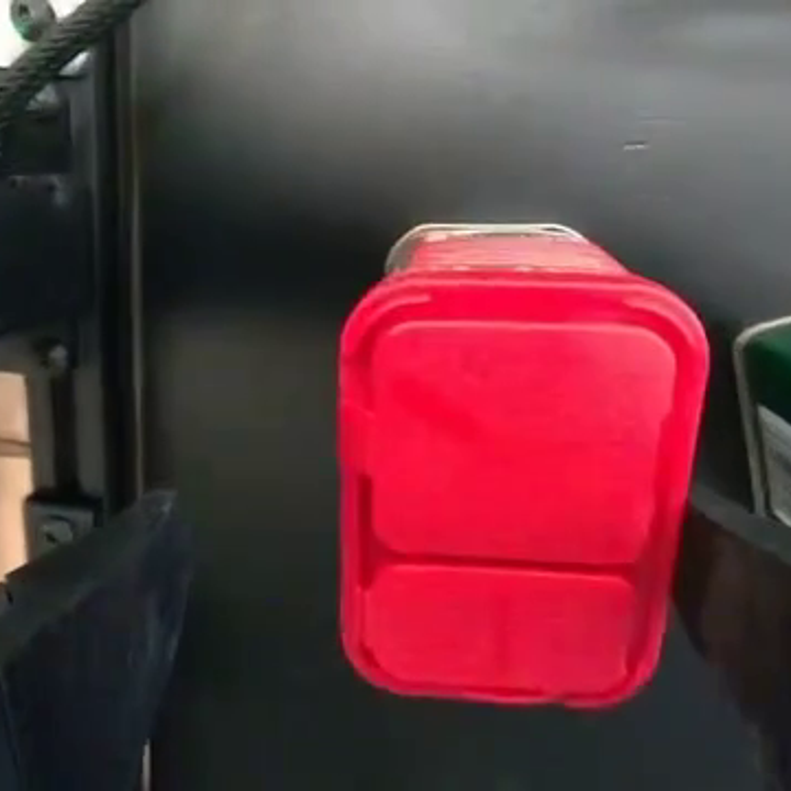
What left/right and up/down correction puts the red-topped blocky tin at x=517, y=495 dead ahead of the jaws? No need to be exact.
10 millimetres to the right, 14 millimetres up.
